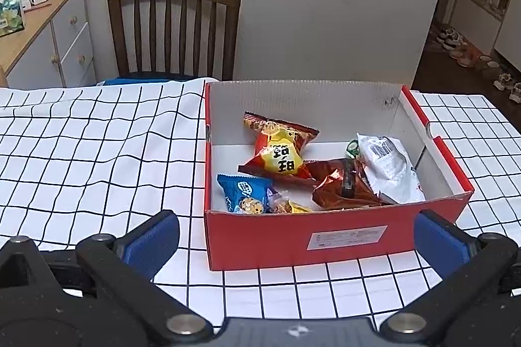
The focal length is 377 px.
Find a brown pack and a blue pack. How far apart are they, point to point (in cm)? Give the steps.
Brown pack: at (342, 189), depth ≈ 42.7 cm
Blue pack: at (243, 193), depth ≈ 42.2 cm
Offset across the image ≈ 11.2 cm
Depth offset = 42.7 − 42.2 = 0.5 cm
Total distance = √(offset across the image² + depth offset²) = √(11.2² + 0.5²) = 11.2 cm
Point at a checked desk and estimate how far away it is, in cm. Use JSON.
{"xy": [75, 151], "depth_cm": 47.8}
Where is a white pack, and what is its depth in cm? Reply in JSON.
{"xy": [389, 166], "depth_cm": 45.9}
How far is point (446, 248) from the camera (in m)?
0.11
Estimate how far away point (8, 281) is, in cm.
6.5
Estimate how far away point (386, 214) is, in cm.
34.7
